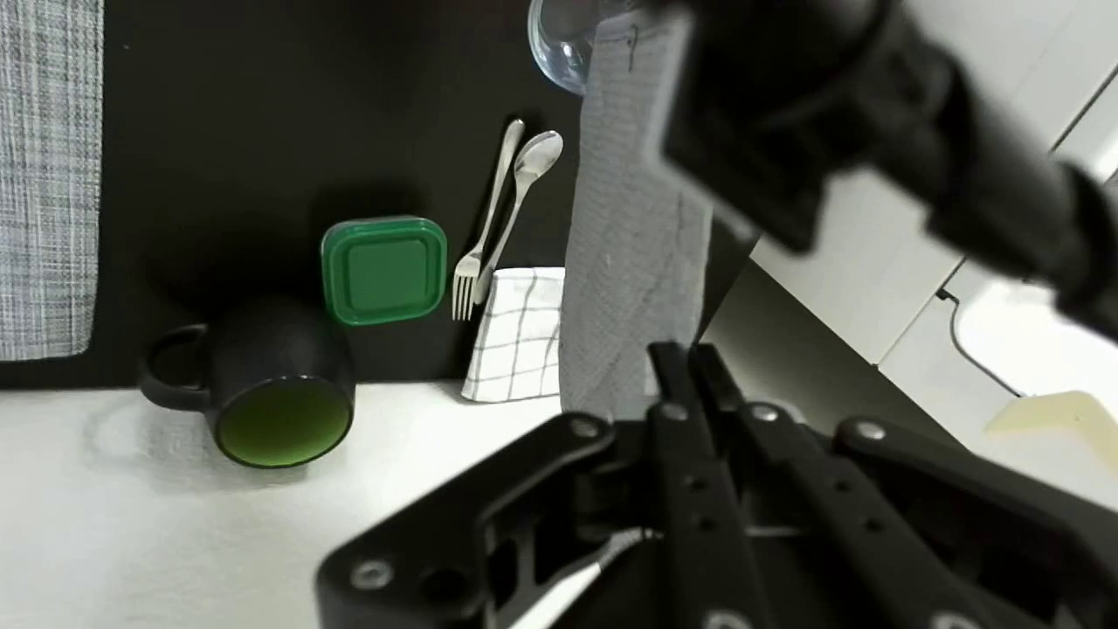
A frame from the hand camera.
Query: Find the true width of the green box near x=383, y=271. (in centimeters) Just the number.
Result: 9
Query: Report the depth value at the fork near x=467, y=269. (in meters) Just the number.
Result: 0.55
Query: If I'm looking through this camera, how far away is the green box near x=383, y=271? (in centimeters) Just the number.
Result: 48
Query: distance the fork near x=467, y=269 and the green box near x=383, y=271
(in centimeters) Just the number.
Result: 9
